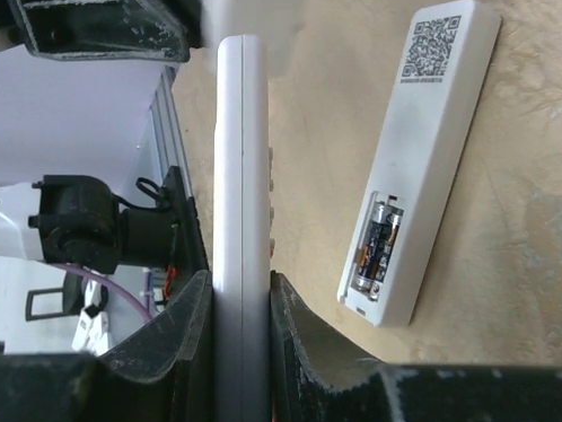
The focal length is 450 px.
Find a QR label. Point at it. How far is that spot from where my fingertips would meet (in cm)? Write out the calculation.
Where the fingertips would meet: at (242, 280), depth ≈ 14.9 cm
QR label: at (432, 40), depth ≈ 19.6 cm
Forward = object depth - fingertip depth = 19.6 - 14.9 = 4.7 cm
Right of the fingertips ≈ 8.4 cm
Down from the fingertips ≈ -10.1 cm
Distance = √(forward² + right² + down²) = √(4.7² + 8.4² + (-10.1)²) = 14.0 cm
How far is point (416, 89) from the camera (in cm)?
20.1
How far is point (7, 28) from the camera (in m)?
0.202
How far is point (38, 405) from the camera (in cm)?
3.2
